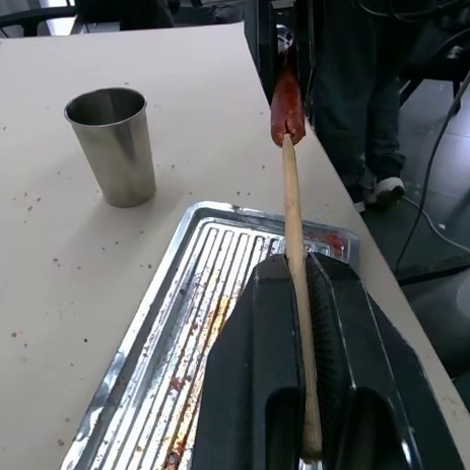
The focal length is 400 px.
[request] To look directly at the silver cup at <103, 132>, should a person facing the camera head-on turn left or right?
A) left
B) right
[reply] B
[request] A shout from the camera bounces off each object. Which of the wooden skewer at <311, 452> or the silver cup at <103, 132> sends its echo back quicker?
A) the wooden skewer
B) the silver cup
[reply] A
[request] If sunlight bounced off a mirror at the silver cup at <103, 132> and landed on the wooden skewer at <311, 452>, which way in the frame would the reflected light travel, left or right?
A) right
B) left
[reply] A
